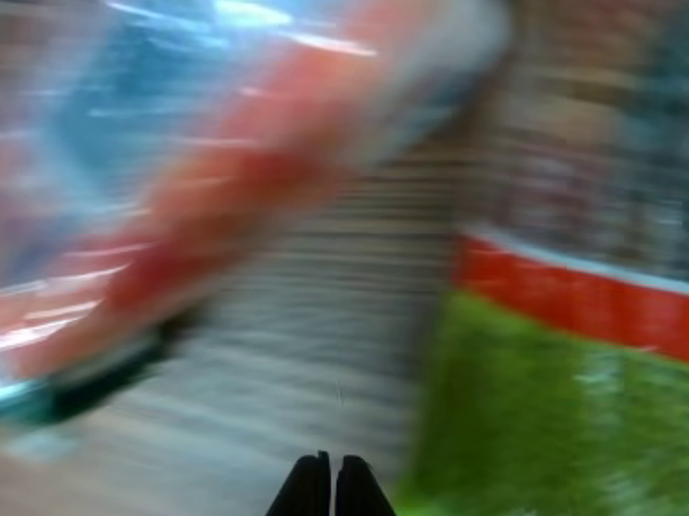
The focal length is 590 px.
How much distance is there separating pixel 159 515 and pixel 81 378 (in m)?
0.053

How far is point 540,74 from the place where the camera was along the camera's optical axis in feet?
0.298

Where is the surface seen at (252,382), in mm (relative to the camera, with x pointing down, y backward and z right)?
(26, -124, -20)

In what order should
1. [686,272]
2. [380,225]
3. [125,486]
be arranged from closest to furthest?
[686,272]
[380,225]
[125,486]

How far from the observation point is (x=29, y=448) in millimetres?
155

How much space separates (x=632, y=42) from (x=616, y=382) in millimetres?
49

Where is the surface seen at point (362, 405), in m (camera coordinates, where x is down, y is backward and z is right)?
(0.029, -0.115, 0.004)

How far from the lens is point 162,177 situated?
9.7 centimetres

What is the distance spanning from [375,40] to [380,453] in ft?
0.256

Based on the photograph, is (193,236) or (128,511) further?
(128,511)

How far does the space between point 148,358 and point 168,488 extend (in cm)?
3.6

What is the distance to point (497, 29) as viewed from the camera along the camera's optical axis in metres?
0.090

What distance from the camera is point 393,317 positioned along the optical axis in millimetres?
109

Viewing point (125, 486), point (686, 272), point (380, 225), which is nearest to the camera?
point (686, 272)

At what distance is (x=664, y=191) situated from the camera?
0.279 feet

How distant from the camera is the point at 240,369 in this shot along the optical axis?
0.124m

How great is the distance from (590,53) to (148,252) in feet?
0.250

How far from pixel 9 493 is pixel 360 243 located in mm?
133

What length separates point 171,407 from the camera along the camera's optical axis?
5.24 inches

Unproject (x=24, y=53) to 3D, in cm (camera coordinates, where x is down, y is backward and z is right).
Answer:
(-4.3, -12.0, -6.7)

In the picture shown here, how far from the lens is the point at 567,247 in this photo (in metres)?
0.090

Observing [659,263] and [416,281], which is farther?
[416,281]
